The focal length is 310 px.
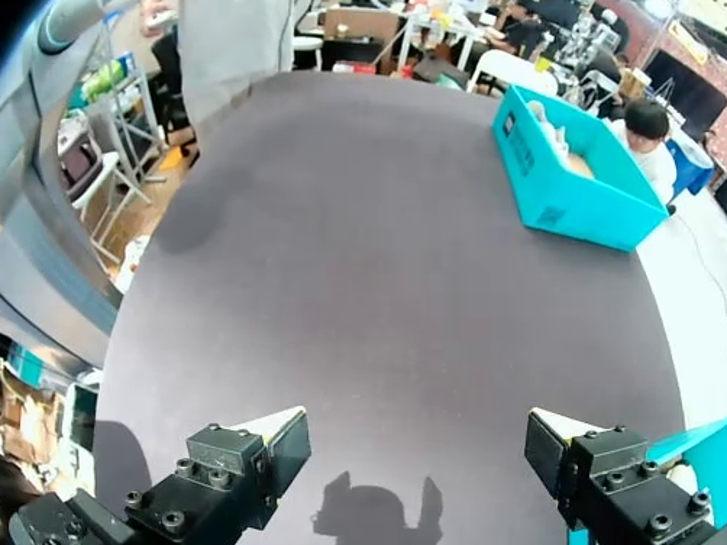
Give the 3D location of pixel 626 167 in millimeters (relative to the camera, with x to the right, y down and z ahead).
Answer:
(589, -272, 483)

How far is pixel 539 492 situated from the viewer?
9.76 inches

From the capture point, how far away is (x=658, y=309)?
40.4 cm

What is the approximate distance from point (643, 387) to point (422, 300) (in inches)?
16.23

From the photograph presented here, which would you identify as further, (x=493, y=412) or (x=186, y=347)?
(x=186, y=347)

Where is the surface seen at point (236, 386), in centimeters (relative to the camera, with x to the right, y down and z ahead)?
(-15.2, 12.6, 31.7)

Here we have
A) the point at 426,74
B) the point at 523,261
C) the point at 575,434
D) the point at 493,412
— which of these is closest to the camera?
the point at 575,434

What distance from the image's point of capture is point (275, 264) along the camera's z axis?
1.344 feet

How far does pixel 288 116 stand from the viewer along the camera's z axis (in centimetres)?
63.5

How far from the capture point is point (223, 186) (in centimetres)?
49.6

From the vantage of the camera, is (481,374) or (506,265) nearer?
(481,374)

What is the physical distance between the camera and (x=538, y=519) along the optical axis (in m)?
0.227

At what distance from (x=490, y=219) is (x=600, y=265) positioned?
0.791 ft

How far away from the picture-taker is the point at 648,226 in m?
0.403

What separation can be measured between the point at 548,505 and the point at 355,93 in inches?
36.72

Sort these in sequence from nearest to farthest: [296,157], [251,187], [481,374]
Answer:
1. [481,374]
2. [251,187]
3. [296,157]

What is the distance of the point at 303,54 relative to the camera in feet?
7.696

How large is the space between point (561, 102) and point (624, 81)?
4.948m

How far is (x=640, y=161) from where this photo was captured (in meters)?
0.884

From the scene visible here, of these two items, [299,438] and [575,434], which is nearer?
[575,434]

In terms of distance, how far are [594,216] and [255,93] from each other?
0.878 meters

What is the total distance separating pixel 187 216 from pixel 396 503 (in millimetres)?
515

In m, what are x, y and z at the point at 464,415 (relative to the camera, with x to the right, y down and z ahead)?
(0.111, 0.163, 0.308)
